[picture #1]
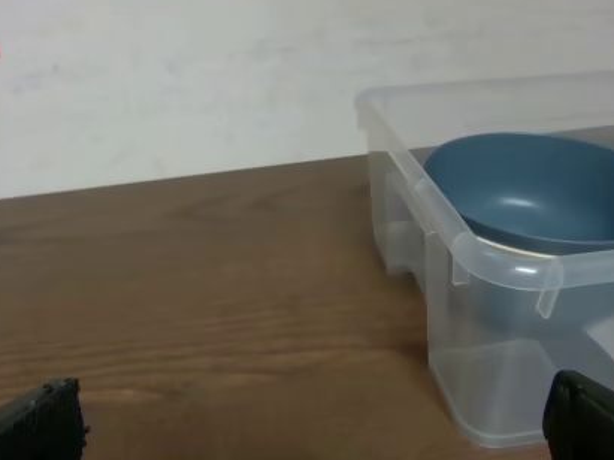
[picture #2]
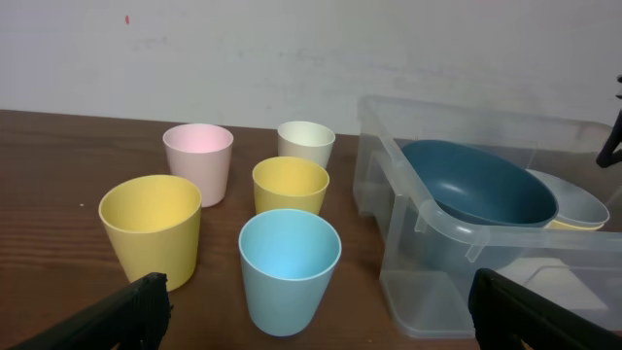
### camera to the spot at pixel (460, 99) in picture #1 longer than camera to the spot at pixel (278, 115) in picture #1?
no

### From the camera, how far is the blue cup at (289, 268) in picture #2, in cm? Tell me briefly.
The depth of the blue cup at (289, 268) in picture #2 is 28.7 cm.

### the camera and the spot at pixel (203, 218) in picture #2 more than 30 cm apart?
yes

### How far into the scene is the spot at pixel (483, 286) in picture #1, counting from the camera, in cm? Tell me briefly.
The spot at pixel (483, 286) in picture #1 appears at a camera distance of 19.6 cm.

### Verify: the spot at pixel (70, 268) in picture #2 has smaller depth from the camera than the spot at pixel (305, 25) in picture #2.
yes

